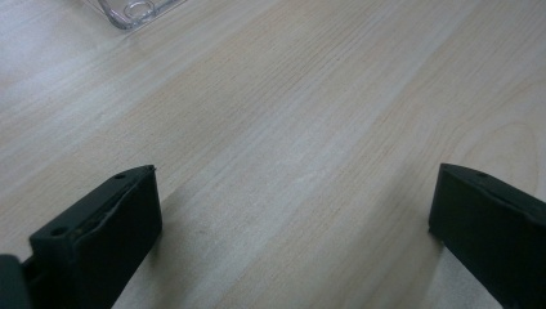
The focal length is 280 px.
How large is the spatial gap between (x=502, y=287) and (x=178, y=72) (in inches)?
5.49

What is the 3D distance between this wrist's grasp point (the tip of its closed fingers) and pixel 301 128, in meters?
0.02

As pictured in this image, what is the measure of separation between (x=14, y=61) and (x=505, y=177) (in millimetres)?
228

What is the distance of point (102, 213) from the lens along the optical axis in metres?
0.06

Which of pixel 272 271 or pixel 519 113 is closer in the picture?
pixel 272 271

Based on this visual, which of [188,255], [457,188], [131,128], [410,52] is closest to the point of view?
[457,188]

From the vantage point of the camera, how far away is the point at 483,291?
0.09 metres

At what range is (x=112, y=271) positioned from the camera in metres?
0.07

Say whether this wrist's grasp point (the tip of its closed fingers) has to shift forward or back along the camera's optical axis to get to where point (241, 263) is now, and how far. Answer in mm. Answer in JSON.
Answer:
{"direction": "back", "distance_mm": 18}

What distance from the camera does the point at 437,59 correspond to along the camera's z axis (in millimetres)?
140

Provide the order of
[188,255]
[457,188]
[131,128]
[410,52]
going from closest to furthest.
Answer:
[457,188] → [188,255] → [131,128] → [410,52]

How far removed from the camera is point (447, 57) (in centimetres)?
14.2

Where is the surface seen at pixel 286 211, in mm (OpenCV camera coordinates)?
(5, 21, 103)

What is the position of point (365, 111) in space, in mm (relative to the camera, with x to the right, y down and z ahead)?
(42, -19, 125)

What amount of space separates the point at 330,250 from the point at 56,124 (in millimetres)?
125

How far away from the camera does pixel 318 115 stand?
0.12 m

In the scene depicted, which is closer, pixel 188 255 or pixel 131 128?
pixel 188 255

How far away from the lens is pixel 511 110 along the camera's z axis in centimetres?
12.7

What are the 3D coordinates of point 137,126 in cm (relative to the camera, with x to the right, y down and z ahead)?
(-5.8, -1.2, 11.9)

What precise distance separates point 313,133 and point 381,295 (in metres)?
0.07

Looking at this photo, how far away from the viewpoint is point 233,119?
12.2 centimetres

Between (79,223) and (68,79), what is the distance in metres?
0.11

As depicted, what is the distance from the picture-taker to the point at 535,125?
0.12m

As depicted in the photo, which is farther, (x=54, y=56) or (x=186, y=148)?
(x=54, y=56)

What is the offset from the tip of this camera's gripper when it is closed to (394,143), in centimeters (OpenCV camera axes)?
(4.1, -1.1, 0.5)

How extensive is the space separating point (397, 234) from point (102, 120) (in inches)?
5.06

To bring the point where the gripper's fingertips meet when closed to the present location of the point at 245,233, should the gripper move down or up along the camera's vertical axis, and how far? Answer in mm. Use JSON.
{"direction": "down", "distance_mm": 22}
